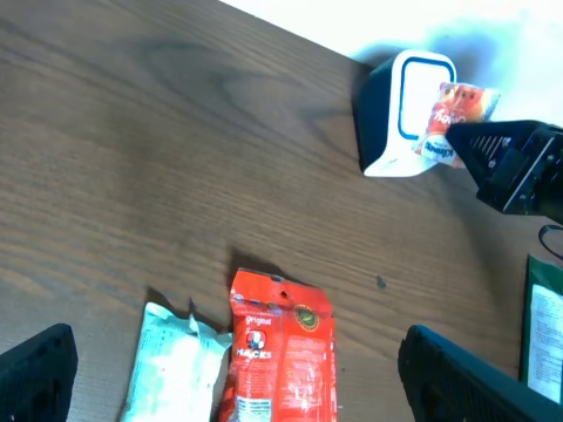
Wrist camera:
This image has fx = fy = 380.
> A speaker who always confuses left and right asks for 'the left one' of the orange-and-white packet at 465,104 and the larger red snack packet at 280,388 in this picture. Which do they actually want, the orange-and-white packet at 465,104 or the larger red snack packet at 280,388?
the orange-and-white packet
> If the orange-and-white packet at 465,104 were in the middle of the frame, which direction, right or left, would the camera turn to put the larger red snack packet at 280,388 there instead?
left
